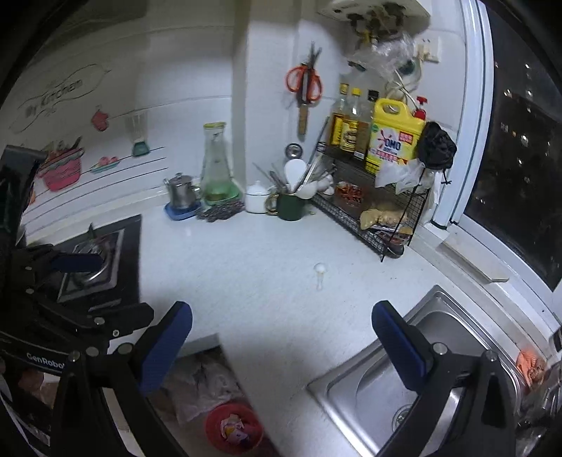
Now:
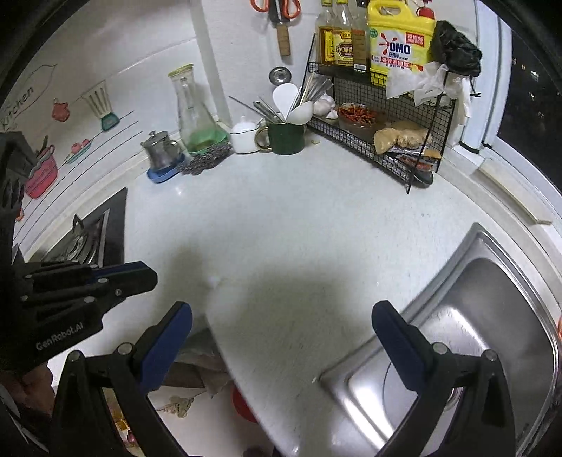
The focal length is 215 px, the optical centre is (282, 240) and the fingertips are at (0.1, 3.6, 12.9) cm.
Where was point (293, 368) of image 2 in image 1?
[287, 377]
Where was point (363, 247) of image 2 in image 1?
[342, 298]
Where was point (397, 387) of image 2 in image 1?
[369, 404]
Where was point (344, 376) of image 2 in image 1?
[326, 386]
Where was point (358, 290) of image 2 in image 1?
[337, 327]
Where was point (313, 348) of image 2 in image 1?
[303, 363]
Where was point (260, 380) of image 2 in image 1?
[259, 384]
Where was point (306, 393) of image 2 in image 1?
[297, 397]
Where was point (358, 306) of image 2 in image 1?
[336, 338]
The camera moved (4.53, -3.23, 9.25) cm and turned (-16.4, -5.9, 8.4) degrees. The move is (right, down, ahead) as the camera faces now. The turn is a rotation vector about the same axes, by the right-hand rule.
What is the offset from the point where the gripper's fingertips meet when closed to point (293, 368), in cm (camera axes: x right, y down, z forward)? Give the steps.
Match in image 1: (287, 377)
Lens distortion: too large to triangulate
Depth by eye ≈ 21.2 cm
Right of the camera ≈ 1.2 cm
Down from the camera ≈ 14.4 cm
Offset = (right, down, depth) − fingertips = (1.2, 14.4, 21.2) − (0.1, 3.6, 12.9) = (1.1, 10.8, 8.3) cm
Between the fingers? no
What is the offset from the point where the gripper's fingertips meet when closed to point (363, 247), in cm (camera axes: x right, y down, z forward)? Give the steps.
Match in image 1: (342, 298)
Lens distortion: too large to triangulate
Depth by eye ≈ 29.6 cm
Right of the camera ≈ 11.7 cm
Down from the camera ≈ 0.9 cm
Offset = (right, down, depth) − fingertips = (11.7, 0.9, 29.6) − (0.1, 3.6, 12.9) = (11.6, -2.7, 16.7) cm
Between the fingers? no
